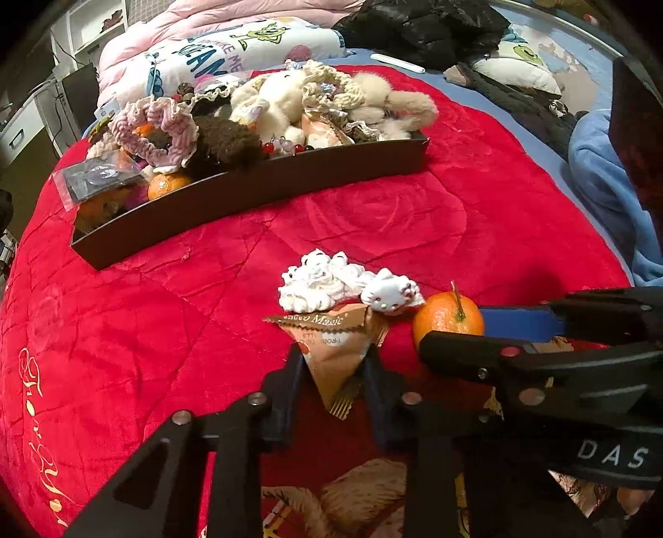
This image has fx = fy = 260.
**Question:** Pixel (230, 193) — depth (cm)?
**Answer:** 16.1 centimetres

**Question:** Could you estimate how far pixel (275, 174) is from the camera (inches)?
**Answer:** 6.5 inches

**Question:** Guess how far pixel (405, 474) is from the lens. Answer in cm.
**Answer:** 9.1 centimetres

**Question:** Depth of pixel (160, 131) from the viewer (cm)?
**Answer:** 13.6 centimetres

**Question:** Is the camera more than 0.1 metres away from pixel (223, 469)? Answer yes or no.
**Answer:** No

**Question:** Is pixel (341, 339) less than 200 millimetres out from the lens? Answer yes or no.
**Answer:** Yes

